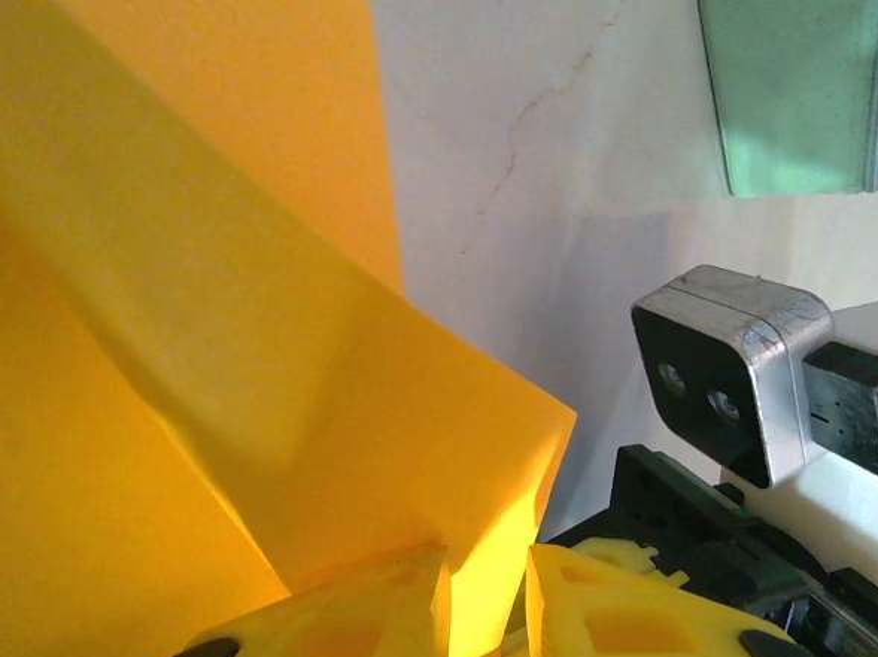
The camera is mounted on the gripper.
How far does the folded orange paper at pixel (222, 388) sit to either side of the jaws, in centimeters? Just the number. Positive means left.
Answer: +3
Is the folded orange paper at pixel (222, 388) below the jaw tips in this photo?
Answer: no
